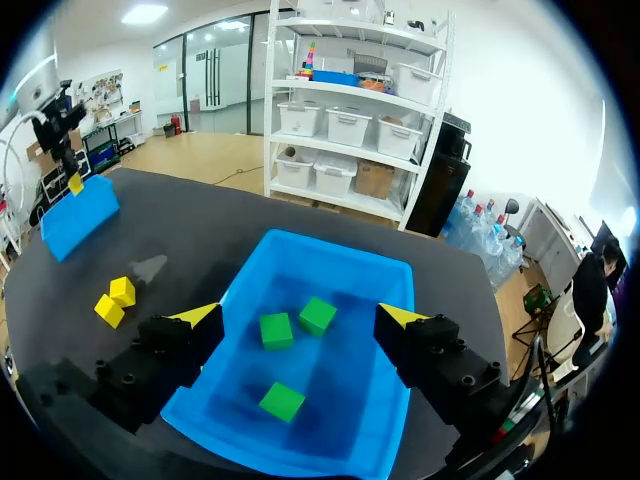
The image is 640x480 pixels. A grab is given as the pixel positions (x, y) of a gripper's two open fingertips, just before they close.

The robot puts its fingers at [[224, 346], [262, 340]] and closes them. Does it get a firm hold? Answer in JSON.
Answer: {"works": false, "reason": "finger_hits_object"}

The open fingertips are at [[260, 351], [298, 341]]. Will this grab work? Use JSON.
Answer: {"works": true}

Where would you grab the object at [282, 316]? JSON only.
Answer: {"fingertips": [[257, 343], [297, 340]]}

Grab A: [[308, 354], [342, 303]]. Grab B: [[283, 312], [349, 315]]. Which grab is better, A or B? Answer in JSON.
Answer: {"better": "A", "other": "blocked"}

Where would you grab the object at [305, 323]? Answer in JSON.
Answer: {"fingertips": [[296, 310], [337, 333]]}

